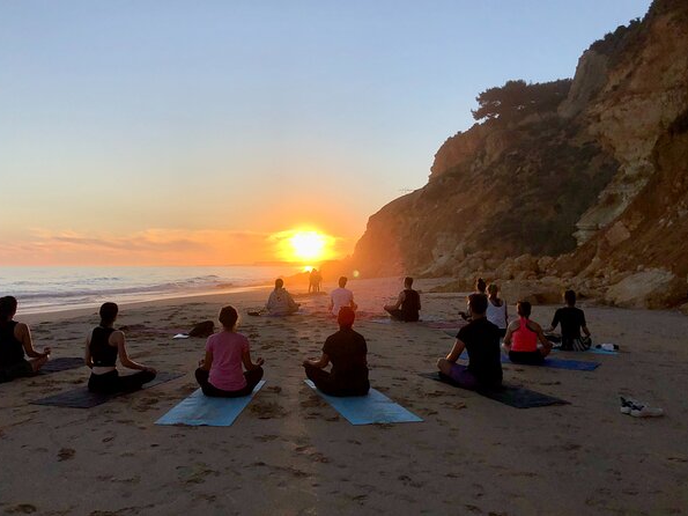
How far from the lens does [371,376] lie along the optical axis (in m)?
7.64

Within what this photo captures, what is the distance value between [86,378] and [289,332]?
563cm

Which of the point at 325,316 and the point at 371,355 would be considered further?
the point at 325,316

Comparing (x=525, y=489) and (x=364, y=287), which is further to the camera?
(x=364, y=287)

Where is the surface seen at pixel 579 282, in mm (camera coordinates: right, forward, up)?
(9450, 20822, -998)

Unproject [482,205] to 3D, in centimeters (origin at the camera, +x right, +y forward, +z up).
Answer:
(1199, 4475, 455)

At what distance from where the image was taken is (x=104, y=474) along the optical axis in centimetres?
397

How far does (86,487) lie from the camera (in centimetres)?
374

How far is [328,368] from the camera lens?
329 inches

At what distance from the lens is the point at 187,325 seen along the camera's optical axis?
14.3m

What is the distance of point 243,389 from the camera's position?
624cm

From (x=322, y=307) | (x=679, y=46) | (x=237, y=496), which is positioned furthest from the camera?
(x=679, y=46)

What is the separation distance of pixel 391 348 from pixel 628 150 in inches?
874

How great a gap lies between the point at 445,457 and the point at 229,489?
5.99ft

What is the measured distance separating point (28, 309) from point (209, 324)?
17996mm

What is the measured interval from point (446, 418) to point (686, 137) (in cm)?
2092

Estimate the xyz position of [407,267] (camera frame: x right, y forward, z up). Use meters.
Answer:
(6.47, 52.58, -1.01)

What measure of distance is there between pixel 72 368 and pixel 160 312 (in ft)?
32.8

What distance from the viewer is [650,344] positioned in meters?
10.5

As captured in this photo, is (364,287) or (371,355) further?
(364,287)

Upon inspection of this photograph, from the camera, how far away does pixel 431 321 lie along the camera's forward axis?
49.4 ft

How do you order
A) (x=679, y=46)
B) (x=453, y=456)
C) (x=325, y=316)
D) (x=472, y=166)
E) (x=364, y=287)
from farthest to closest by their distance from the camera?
(x=472, y=166)
(x=364, y=287)
(x=679, y=46)
(x=325, y=316)
(x=453, y=456)

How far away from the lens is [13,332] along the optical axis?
7395 millimetres
